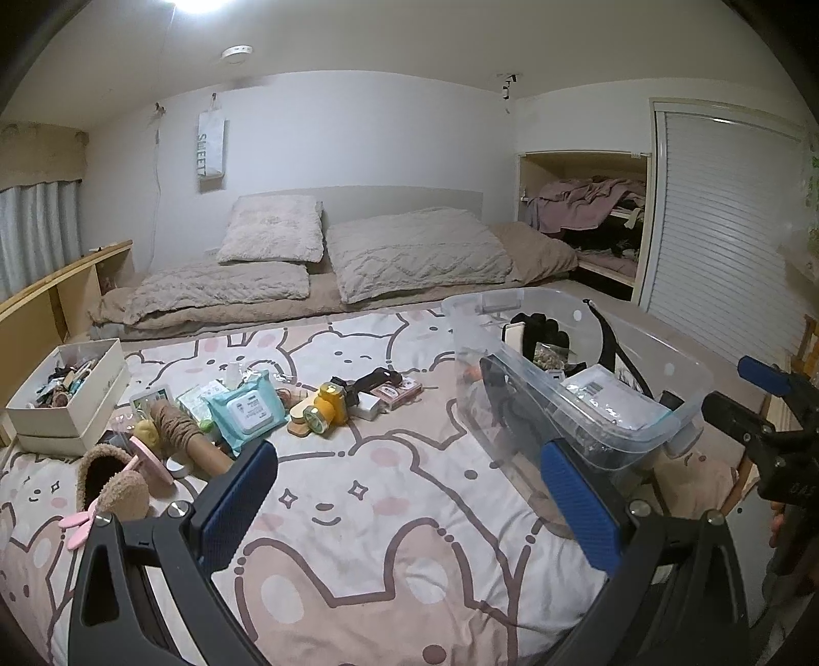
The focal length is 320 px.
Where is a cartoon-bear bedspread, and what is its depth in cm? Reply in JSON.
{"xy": [327, 537], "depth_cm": 32.5}
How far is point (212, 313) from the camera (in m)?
0.839
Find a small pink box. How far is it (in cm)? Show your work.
Position in the image: (396, 392)
Edges: (381, 400), (419, 382)
Size in the image = √((419 − 381)² + (400 − 382)²) = 42 px
Real size ≈ 8.4 cm
Distance from the camera = focal length × real size / size in the image = 320 × 8.4 / 42 = 64.0 cm
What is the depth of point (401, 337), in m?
0.816
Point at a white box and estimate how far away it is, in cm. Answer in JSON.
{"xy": [370, 407], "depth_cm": 54.4}
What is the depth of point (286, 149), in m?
1.049
